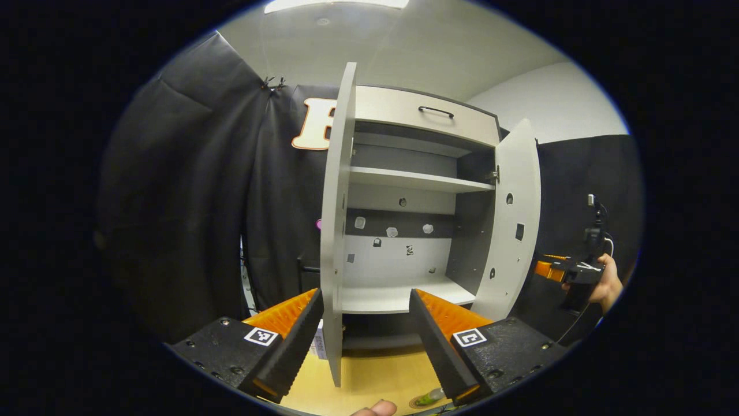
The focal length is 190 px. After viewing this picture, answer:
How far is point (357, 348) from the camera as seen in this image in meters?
0.455

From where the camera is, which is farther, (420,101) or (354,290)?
(354,290)

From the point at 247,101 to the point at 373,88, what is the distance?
0.535 meters

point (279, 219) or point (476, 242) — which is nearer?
point (476, 242)

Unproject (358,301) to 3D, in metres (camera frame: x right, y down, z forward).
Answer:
(-0.031, 0.327, 0.524)

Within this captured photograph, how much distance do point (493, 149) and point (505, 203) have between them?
0.714 feet

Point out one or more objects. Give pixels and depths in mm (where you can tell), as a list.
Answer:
- round coaster [417,403]
- white cabinet [424,115]: 449 mm

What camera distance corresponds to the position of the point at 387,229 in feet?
2.373

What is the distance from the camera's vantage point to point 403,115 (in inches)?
17.47

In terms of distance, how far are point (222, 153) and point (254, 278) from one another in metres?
0.609

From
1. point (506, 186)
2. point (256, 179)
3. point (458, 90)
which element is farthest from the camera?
point (458, 90)

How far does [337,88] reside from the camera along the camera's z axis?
2.398ft

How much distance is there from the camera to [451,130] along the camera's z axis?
457 millimetres

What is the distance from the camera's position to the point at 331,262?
0.619 feet

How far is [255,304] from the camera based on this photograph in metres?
0.666

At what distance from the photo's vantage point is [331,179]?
18.9cm

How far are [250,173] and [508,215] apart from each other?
94.8cm

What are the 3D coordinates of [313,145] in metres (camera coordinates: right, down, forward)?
(-0.231, -0.311, 0.711)
